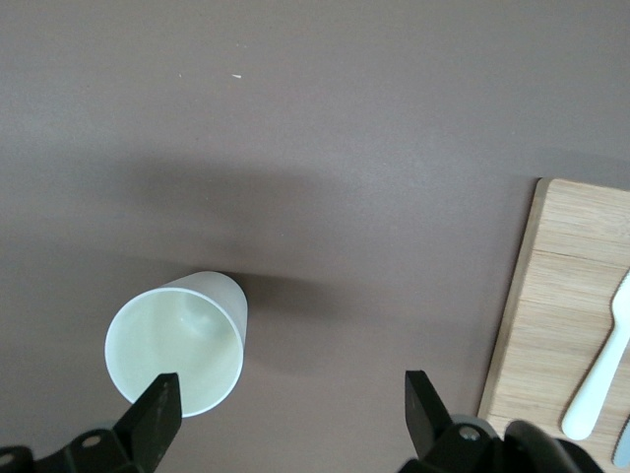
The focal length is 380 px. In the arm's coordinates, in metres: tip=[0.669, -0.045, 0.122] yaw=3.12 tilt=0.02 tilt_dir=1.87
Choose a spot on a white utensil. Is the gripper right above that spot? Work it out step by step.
White utensil: pixel (600, 378)
Spot straight below the gripper: (300, 294)
Error right in the image ≈ 0.224 m
Error up in the image ≈ -0.063 m
Image right, in the arm's axes = (cos(yaw), sin(yaw)) = (cos(3.12), sin(3.12)) = (-1.000, 0.022)
Image up, in the arm's axes = (-sin(yaw), cos(yaw)) = (-0.022, -1.000)
Move = error right × image right + error up × image up = 0.224 × (-1.000, 0.022) + (-0.063) × (-0.022, -1.000) = (-0.223, 0.068) m
Target = tip + move = (0.669, -0.045) + (-0.223, 0.068) = (0.446, 0.023) m
Length of the move = √((-0.223)² + 0.068²) = 0.233 m
Lined up (within 0.02 m)? 0.233 ≥ 0.02, so no
